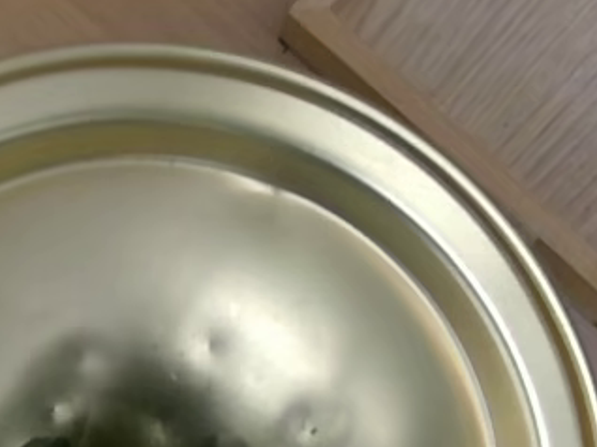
[request] Can you tell how far the surface at <400, 290> is from the camera, in cm? Round it.
[reply] 15
[request] Can you tell how far the surface at <321, 370> is from the camera, in cm? Round it.
[reply] 14
[request] Can you tell how far the surface at <547, 151> is from the camera, in cm? Round it.
[reply] 22
[request] Can you tell how far the surface at <179, 25> is from the camera, in cm? Round it.
[reply] 22
[request] Can you tell how far the surface at <265, 419> is from the camera, in cm? Round it.
[reply] 14
[request] Can you tell how far the surface at <126, 432> is from the camera, in cm? Round it.
[reply] 13
